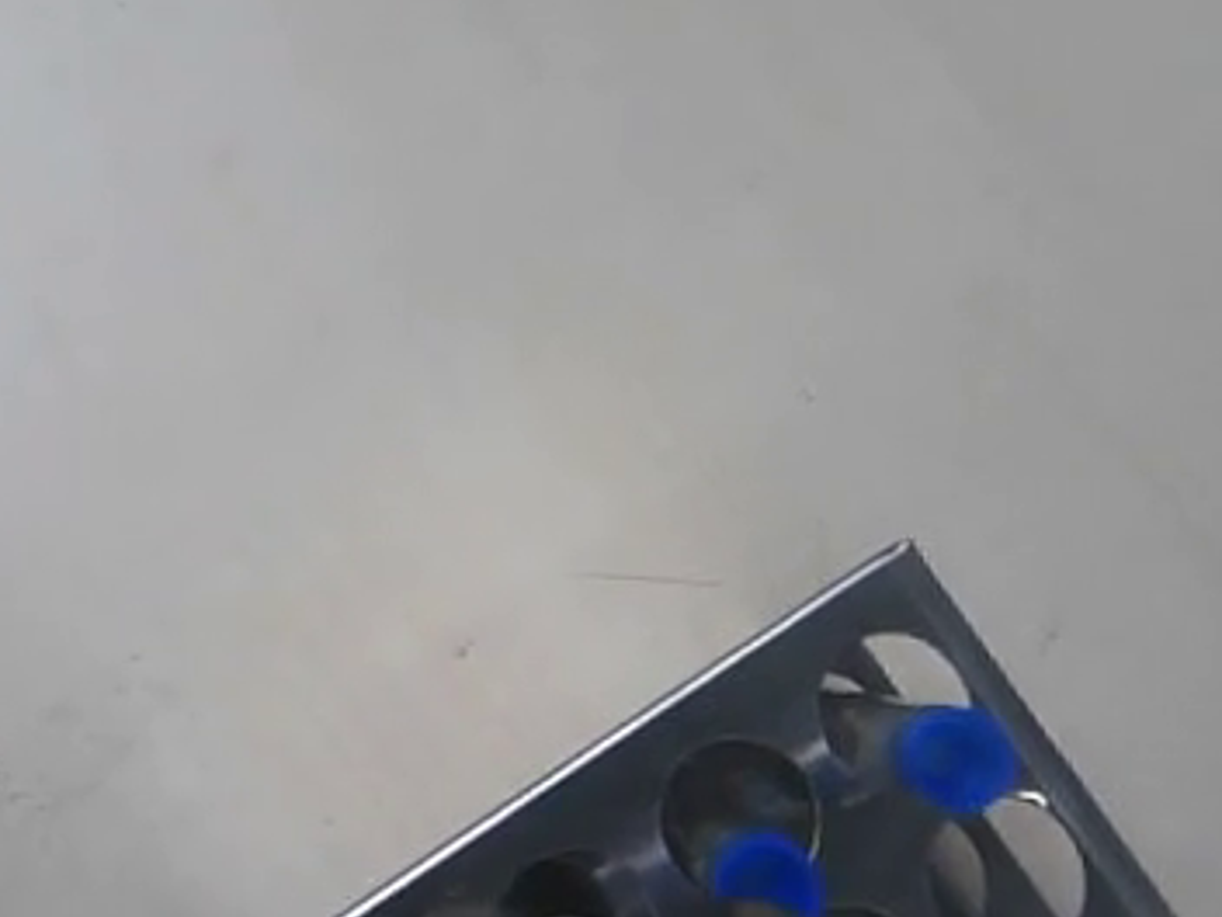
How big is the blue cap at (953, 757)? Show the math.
Real size ≈ 1.2 cm
Edge pixels: (920, 713), (989, 805)
Size in the image = sqrt((989 - 920)^2 + (805 - 713)^2) = 115 px
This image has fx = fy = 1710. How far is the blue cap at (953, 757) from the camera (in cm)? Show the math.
Distance = focal length * real size / size in the image = 1710 * 1.2 / 115 = 17.8 cm
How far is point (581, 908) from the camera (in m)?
0.212
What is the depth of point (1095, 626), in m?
0.313
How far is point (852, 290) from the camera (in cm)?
31.9
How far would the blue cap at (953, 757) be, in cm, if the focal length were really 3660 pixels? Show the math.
Distance = focal length * real size / size in the image = 3660 * 1.2 / 115 = 38.2 cm
